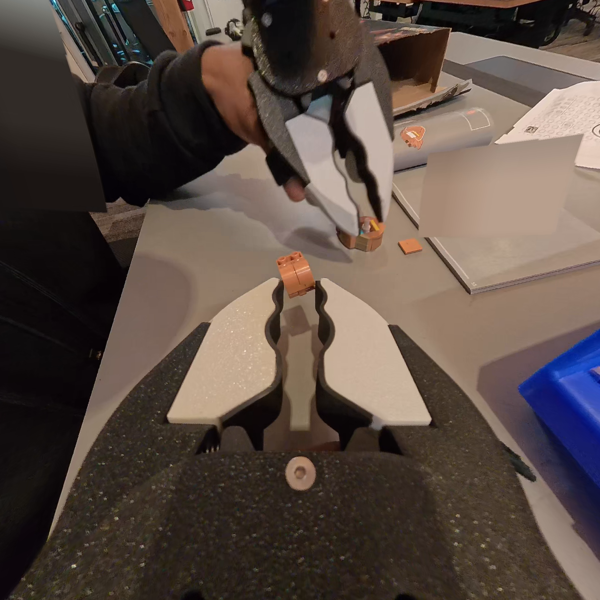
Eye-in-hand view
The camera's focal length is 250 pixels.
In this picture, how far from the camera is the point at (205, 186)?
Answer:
Approx. 35.8 centimeters.
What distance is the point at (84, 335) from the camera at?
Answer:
Approx. 20.3 centimeters.
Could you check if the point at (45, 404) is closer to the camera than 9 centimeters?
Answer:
Nope.
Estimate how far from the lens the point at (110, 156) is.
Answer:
Approx. 28.8 centimeters.
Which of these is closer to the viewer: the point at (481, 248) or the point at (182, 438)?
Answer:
The point at (182, 438).
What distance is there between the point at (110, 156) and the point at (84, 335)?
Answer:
Approx. 21.6 centimeters.
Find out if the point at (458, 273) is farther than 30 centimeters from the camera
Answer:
Nope.
